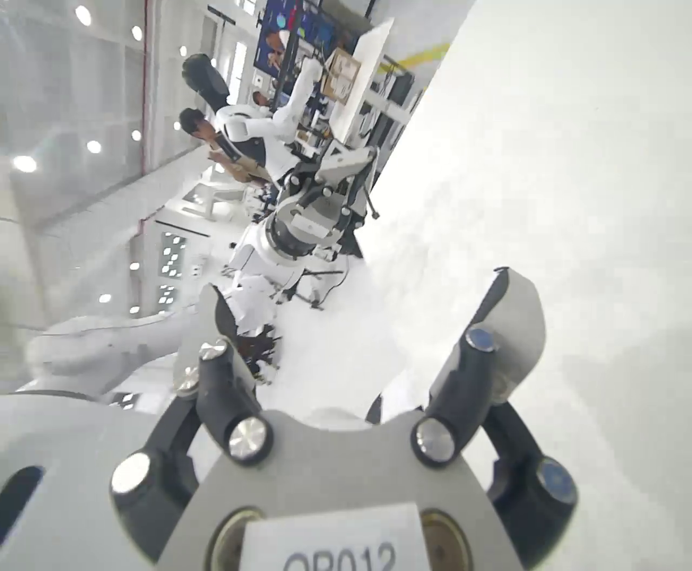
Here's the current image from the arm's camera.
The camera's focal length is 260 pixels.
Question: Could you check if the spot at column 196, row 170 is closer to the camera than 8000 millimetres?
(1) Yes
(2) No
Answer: (1) Yes

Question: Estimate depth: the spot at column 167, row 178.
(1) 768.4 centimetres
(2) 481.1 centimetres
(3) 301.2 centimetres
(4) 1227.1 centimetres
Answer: (2) 481.1 centimetres

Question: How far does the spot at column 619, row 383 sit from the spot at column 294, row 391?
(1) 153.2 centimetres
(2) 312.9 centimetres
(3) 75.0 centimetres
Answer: (2) 312.9 centimetres

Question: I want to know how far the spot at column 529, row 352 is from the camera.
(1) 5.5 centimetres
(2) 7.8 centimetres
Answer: (2) 7.8 centimetres

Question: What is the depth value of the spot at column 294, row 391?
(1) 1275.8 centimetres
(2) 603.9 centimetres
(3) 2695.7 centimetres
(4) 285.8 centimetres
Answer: (4) 285.8 centimetres

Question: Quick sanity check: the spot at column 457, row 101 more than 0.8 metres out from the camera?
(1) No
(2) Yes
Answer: (1) No

